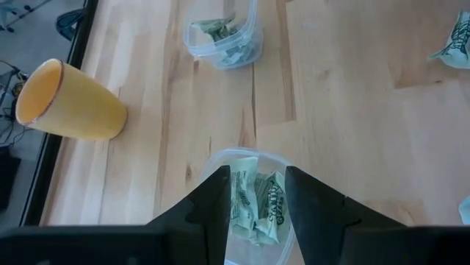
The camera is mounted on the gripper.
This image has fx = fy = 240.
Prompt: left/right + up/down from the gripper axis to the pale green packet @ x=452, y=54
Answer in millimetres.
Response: right by 160; up by 51

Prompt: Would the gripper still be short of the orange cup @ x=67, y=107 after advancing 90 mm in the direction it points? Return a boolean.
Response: true

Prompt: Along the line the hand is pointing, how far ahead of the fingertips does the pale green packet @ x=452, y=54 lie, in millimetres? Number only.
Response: 100

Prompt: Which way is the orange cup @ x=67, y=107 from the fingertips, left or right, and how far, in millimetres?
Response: left by 204

